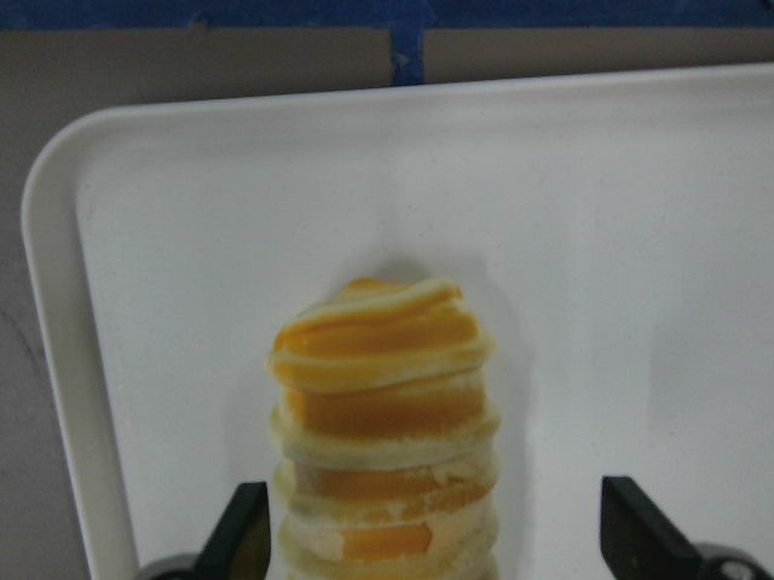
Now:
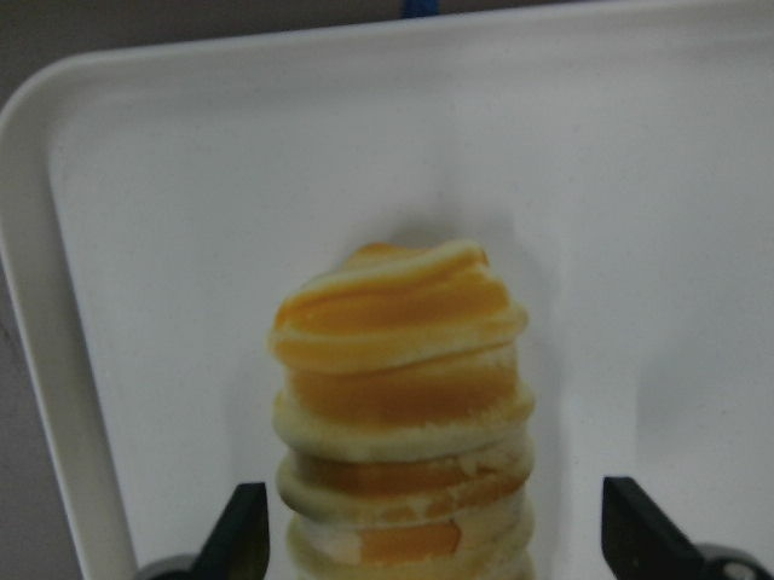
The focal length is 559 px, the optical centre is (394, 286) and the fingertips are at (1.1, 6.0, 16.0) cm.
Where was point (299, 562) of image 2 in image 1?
[288, 560]
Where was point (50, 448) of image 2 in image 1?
[66, 455]
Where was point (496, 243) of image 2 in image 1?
[470, 278]
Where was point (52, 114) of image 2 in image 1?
[83, 157]
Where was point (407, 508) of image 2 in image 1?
[386, 511]
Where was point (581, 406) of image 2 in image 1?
[543, 424]
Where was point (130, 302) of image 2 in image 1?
[143, 323]
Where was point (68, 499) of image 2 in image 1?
[80, 501]
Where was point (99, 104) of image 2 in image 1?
[125, 150]
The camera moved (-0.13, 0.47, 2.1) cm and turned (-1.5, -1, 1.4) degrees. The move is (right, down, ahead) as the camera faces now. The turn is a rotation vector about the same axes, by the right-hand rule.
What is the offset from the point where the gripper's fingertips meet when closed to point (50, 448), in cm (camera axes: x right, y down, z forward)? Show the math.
Match in image 1: (66, 455)
Lens distortion: small
Without the rotation = (66, 455) rotated by (1.5, 1, -1.4) degrees = (85, 445)
Disparity in x = 85 − 50 = 35 px
Pixels from centre = 85 − 394 = -309 px
Depth = (focal length × move right − pixels from centre × move ahead) / disparity = (559 × (-0.13) − (-309) × 2.1) / 35 = (-72.67 − (-648.9)) / 35 = 576.23 / 35 = 16.5 cm
Right of the camera = (x − centre x) × depth / focal length = (50 − 394) × 16.5 / 559 = -10.2 cm
Down from the camera = (y − centre y) × depth / focal length = (448 − 286) × 16.5 / 559 = 4.8 cm
Offset = (right, down, depth) − fingertips = (-10.2, 4.8, 16.5) − (1.1, 6.0, 16.0) = (-11.3, -1.2, 0.5) cm
Is that point where the fingertips would close? no
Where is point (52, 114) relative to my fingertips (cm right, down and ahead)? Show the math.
Match in image 1: (83, 157)
Lens distortion: small
Without the rotation = (83, 157) rotated by (1.5, 1, -1.4) degrees = (91, 150)
Disparity in x = 91 − 52 = 39 px
Pixels from centre = 91 − 394 = -303 px
Depth = (focal length × move right − pixels from centre × move ahead) / disparity = (559 × (-0.13) − (-303) × 2.1) / 39 = (-72.67 − (-636.3)) / 39 = 563.63 / 39 = 14.5 cm
Right of the camera = (x − centre x) × depth / focal length = (52 − 394) × 14.5 / 559 = -8.9 cm
Down from the camera = (y − centre y) × depth / focal length = (114 − 286) × 14.5 / 559 = -4.5 cm
Offset = (right, down, depth) − fingertips = (-8.9, -4.5, 14.5) − (1.1, 6.0, 16.0) = (-10.0, -10.5, -1.5) cm
Is that point where the fingertips would close? no
